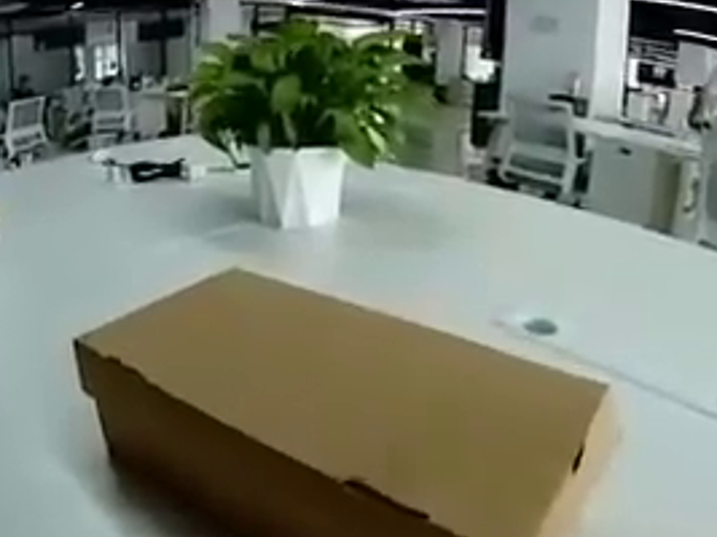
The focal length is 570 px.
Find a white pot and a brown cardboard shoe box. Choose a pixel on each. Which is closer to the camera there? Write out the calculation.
White pot: pixel (296, 183), depth ≈ 82.6 cm
Brown cardboard shoe box: pixel (404, 460), depth ≈ 24.9 cm
Comparison: 24.9 < 82.6
Closer to the camera: brown cardboard shoe box
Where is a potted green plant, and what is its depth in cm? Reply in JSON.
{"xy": [291, 95], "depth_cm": 70.0}
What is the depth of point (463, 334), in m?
0.562
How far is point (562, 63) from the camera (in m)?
4.764
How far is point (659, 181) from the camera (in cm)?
276.0
